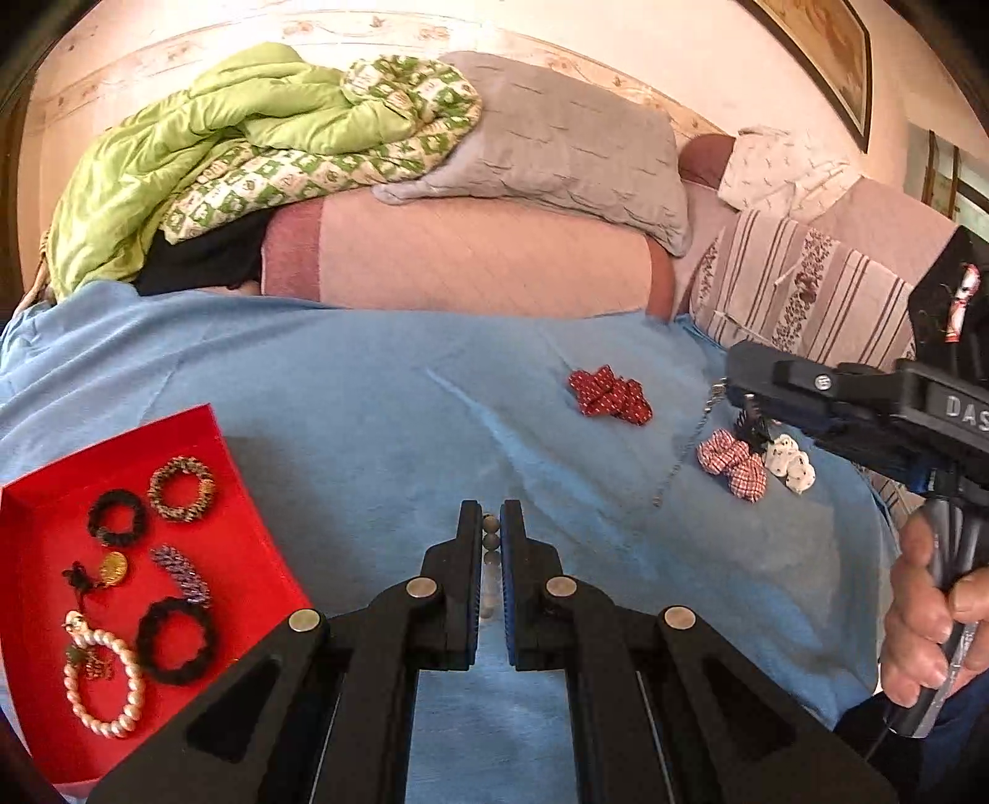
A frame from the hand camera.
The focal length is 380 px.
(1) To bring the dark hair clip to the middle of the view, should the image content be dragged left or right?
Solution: left
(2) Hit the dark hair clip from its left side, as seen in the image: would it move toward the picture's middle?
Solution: no
